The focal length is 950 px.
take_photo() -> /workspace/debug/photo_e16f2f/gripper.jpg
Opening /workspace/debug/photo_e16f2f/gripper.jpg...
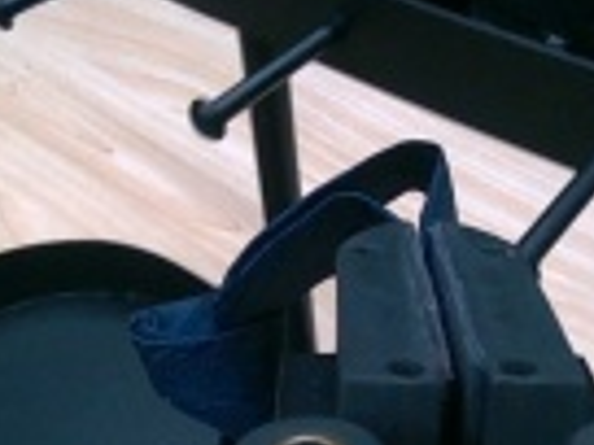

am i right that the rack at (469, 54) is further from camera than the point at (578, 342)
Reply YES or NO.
NO
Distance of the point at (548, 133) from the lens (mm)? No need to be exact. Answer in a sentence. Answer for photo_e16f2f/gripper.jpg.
Looking through the camera, the point at (548, 133) is about 180 millimetres away.
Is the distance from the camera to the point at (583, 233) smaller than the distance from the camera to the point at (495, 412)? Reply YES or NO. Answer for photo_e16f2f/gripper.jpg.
NO
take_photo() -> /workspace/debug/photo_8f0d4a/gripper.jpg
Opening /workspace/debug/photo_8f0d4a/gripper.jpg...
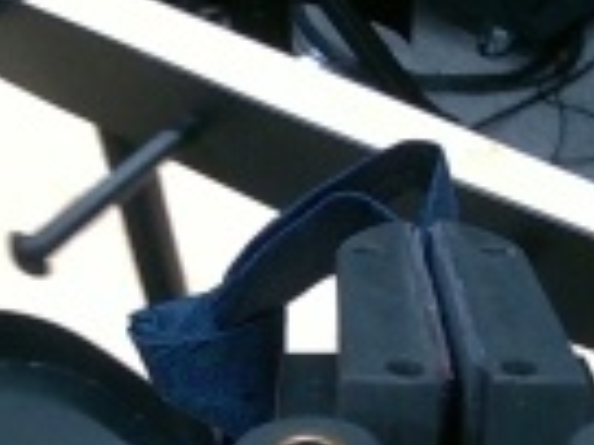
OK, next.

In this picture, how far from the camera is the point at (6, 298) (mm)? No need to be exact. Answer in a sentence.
The depth of the point at (6, 298) is 419 millimetres.
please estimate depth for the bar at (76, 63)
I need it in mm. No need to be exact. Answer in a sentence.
Relative to the camera, the bar at (76, 63) sits at a depth of 190 millimetres.
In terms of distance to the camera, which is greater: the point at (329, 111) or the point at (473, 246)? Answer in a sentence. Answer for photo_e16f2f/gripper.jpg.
Of the pair the point at (329, 111) and the point at (473, 246), the one farther out is the point at (329, 111).
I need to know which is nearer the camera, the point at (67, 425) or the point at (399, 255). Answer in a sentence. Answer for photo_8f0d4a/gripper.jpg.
Comparing the point at (67, 425) with the point at (399, 255), the nearer to the camera is the point at (399, 255).
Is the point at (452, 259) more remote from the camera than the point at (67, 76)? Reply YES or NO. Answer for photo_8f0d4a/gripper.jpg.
NO
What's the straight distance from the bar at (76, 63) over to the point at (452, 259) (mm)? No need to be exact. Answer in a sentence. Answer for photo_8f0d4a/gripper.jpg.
In the real scene, the bar at (76, 63) and the point at (452, 259) are separated by 112 millimetres, point to point.
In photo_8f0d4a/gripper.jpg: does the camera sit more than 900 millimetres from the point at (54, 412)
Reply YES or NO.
NO
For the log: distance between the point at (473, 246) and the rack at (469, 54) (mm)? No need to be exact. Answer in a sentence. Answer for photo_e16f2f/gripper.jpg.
distance from the point at (473, 246) to the rack at (469, 54) is roughly 84 millimetres
